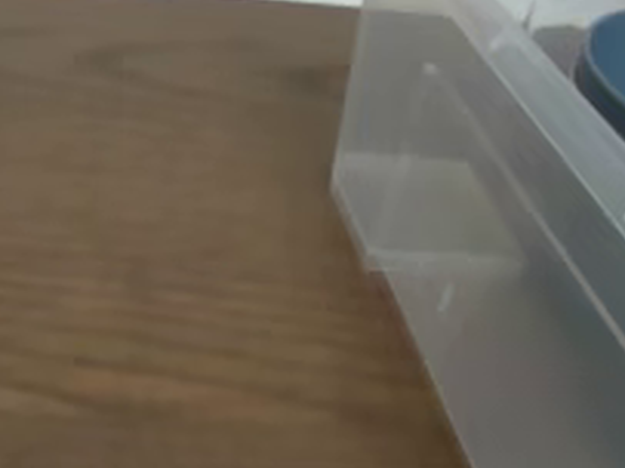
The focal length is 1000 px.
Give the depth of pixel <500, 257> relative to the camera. Around 31.3 centimetres
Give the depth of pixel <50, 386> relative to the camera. Around 32.7 centimetres
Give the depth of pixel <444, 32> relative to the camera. Around 33.4 centimetres
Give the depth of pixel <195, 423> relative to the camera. Around 33.1 centimetres
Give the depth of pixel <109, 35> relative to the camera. Around 54.0 centimetres
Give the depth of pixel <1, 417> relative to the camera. Around 31.0 centimetres
